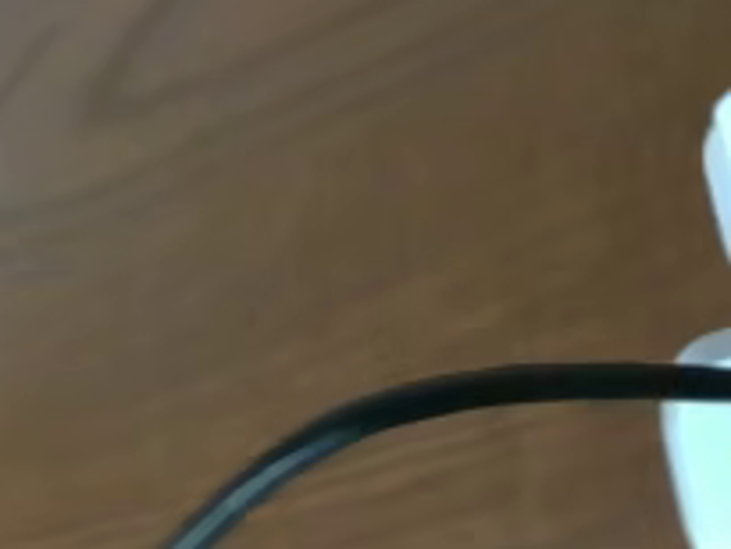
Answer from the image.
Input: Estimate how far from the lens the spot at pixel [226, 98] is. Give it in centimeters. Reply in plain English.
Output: The spot at pixel [226, 98] lies at roughly 40.1 cm from the camera.
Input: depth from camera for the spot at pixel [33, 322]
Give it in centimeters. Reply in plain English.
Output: In camera coordinates, the spot at pixel [33, 322] has a depth of 46.5 cm.
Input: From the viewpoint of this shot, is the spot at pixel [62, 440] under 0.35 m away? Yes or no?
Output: No
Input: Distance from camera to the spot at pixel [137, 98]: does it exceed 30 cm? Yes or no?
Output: Yes
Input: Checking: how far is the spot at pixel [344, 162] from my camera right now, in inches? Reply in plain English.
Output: The estimated depth of the spot at pixel [344, 162] from the camera is 14.2 in.
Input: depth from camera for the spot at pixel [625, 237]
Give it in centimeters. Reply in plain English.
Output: In this image, the depth of the spot at pixel [625, 237] is roughly 29.0 cm.
